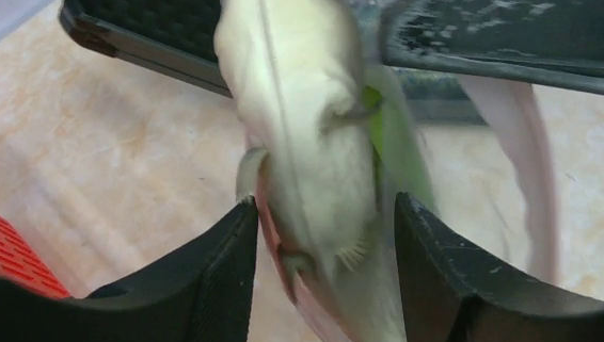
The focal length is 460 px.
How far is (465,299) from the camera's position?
0.069 metres

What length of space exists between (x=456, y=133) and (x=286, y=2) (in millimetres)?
376

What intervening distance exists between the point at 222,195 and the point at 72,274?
0.522 ft

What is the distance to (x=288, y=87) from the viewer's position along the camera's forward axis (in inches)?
4.75

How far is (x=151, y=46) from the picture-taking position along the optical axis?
0.368m

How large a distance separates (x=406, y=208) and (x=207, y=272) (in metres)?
0.063

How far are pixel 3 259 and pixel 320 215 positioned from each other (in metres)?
0.327

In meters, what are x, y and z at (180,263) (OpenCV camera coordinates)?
(-0.023, 0.018, 0.092)

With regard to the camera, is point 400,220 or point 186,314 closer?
point 186,314

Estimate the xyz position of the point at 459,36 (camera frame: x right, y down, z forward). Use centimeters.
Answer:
(3.5, -3.0, 9.9)

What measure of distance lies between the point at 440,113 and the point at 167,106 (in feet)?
0.965

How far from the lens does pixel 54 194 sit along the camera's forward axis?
0.494m

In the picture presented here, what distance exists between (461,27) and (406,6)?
0.013 metres

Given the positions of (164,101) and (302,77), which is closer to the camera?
(302,77)

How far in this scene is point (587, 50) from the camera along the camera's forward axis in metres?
0.096

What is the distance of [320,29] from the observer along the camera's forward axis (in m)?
0.118

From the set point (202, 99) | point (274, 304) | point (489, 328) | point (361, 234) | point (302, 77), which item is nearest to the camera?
point (489, 328)

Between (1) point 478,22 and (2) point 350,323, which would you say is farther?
(2) point 350,323

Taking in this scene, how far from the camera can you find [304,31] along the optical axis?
0.118 meters

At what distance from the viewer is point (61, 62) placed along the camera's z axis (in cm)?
56.2

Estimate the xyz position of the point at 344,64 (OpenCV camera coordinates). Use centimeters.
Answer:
(1.1, -2.8, 12.0)

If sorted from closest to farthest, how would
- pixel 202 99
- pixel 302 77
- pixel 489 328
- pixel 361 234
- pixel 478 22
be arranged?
1. pixel 489 328
2. pixel 478 22
3. pixel 302 77
4. pixel 361 234
5. pixel 202 99

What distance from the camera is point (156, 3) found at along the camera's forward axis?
40.1cm
